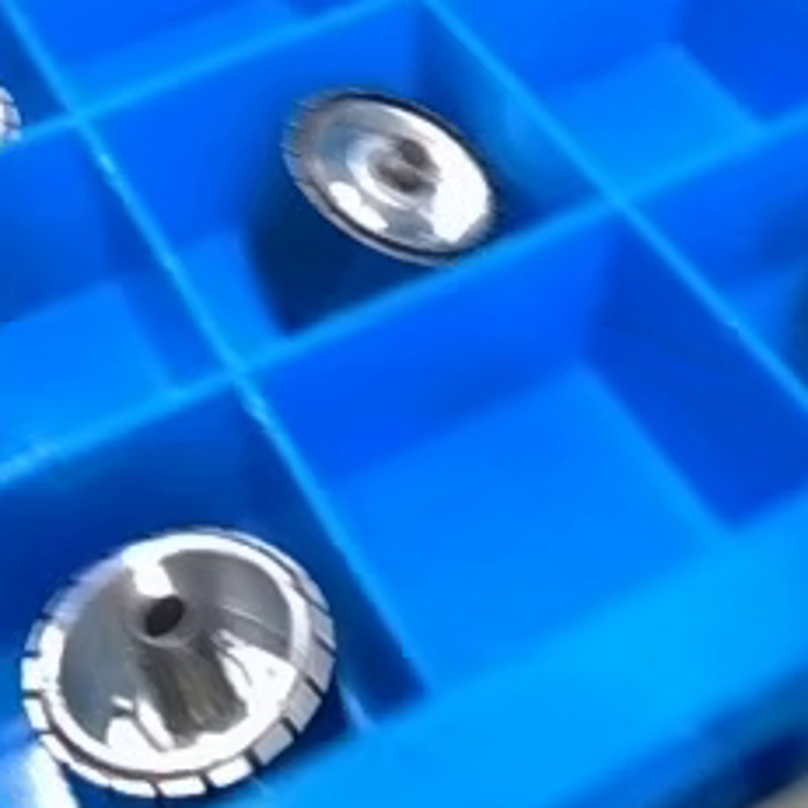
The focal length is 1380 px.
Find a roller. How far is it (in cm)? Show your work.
Location: (180, 652)
Opposite edges: (51, 750), (310, 578)
Apparent span = √((310 − 51)² + (750 − 578)²) = 311 px
Physical span ≈ 3.4 cm
Depth = focal length × physical span ÷ apparent span = 1380 × 3.4 ÷ 311 = 15.1 cm
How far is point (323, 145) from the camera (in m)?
0.192
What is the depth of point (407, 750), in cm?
12.0
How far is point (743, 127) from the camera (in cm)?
22.5
